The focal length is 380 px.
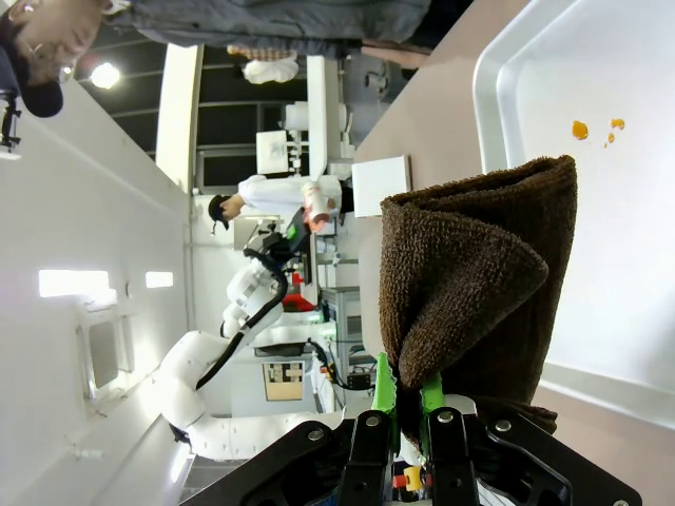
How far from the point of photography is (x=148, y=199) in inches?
152.74

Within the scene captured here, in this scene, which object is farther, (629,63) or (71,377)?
(71,377)

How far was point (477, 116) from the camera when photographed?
0.398m

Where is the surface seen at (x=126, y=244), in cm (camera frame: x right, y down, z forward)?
(-192.8, -19.4, 326.2)

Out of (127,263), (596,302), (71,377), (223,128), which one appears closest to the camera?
(596,302)

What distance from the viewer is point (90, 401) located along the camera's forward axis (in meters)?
2.270

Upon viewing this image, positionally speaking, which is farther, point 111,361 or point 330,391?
point 111,361

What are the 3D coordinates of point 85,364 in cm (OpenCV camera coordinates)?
(-175.1, 70.9, 229.8)

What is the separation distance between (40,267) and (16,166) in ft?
2.070

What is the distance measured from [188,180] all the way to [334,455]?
5378mm

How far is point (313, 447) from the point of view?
0.287ft

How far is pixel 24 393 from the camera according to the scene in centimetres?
152.4

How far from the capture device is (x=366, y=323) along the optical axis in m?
1.069

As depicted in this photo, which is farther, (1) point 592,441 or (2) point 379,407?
(1) point 592,441

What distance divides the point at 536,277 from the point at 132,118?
5.887m

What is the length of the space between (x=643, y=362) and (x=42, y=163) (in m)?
2.695

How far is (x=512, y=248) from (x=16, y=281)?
231.6 centimetres

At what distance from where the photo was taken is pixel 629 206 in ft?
0.746

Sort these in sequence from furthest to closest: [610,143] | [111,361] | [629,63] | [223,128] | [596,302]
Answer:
[223,128]
[111,361]
[596,302]
[610,143]
[629,63]

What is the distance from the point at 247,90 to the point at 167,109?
1203 mm

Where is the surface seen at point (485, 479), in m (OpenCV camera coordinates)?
(0.043, 0.060, 0.090)

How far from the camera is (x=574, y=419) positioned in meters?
0.287

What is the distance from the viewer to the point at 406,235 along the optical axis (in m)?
0.110
